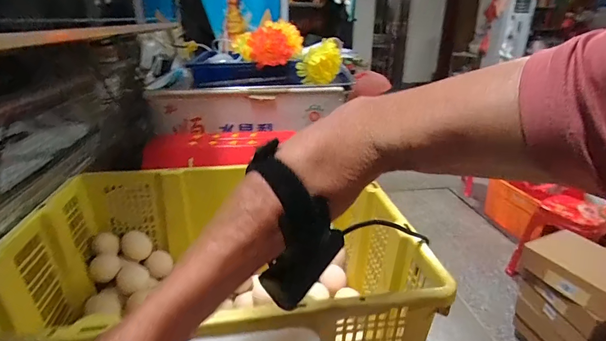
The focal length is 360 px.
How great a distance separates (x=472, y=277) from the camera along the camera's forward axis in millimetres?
1988

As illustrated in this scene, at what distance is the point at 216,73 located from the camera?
86.8 centimetres

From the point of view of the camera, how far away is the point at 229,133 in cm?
77.6

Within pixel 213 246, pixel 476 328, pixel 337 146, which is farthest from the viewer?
pixel 476 328

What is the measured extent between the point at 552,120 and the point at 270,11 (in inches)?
68.95

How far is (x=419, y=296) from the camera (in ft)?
1.062

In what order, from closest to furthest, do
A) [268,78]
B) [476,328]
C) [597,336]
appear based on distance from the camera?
[268,78], [597,336], [476,328]

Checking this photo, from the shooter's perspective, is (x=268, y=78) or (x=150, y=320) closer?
(x=150, y=320)

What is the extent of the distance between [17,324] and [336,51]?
726 mm

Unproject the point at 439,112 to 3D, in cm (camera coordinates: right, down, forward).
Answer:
(8.4, -3.6, 22.1)

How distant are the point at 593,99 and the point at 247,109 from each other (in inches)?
27.22

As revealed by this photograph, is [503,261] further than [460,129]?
Yes

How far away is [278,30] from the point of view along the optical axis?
2.648 feet

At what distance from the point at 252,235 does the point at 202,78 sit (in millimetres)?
755

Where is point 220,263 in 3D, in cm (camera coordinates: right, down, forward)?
(-4.8, 5.4, 20.9)

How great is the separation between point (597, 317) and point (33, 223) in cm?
153.1

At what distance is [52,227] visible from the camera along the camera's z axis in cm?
49.2

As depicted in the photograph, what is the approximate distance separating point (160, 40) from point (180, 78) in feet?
0.364

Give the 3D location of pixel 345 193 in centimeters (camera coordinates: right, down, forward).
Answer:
(2.9, 1.6, 25.0)

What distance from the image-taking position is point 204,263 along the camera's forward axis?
0.207 meters

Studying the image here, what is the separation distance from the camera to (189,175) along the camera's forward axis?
60.4cm

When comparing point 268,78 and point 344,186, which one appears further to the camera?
point 268,78

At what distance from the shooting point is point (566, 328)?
1270 millimetres
